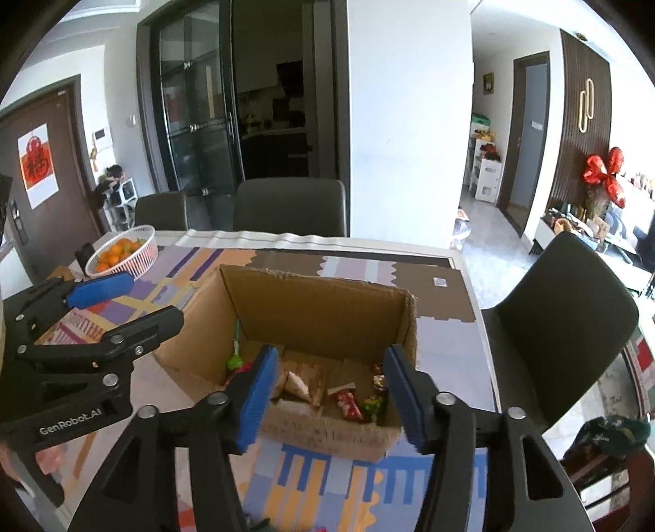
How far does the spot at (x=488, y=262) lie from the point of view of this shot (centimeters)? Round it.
177 cm

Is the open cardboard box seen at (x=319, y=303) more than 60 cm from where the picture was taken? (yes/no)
no

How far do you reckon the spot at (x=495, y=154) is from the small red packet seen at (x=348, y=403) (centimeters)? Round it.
357 cm

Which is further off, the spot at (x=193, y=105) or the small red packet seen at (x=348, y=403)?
the spot at (x=193, y=105)

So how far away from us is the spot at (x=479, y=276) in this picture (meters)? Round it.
1.65 m

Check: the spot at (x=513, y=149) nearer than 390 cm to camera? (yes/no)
yes

